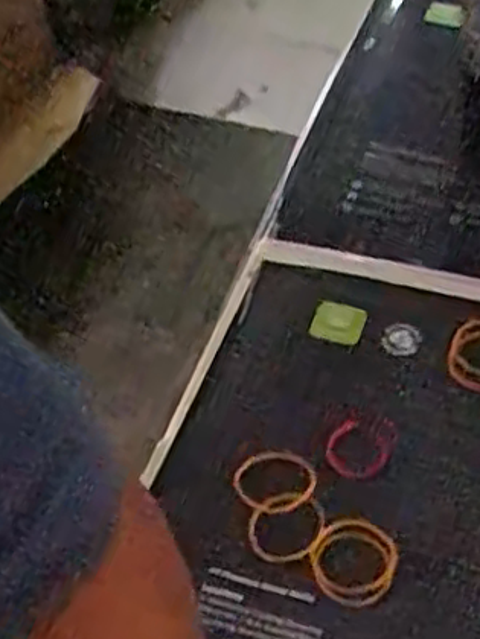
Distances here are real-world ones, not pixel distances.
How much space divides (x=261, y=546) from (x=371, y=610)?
0.178 feet

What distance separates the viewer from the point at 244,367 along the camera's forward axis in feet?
1.419

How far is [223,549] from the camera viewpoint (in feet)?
1.206

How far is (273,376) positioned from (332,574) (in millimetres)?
110

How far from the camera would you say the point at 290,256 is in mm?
483

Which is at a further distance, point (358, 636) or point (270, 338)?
point (270, 338)

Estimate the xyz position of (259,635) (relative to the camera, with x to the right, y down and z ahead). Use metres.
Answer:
(0.007, 0.127, 0.344)

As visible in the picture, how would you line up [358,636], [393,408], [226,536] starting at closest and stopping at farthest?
[358,636], [226,536], [393,408]

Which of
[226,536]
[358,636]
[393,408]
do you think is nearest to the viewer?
[358,636]

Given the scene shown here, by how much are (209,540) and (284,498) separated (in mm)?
38

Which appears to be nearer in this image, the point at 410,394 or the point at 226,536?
the point at 226,536

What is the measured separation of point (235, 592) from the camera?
356mm

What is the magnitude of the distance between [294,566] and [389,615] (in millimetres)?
45

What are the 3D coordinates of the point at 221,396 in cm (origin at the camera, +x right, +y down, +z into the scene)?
(-0.9, 3.7, 42.2)

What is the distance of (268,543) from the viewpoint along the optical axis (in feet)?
1.209

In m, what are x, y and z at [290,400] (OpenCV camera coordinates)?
(0.024, 0.039, 0.421)

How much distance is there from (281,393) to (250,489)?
5.4cm

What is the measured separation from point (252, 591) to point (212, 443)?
77mm

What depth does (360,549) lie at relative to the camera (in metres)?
0.356

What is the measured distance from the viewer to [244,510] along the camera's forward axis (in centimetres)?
38.3

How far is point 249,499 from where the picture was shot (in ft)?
1.266

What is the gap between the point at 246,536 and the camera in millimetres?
373
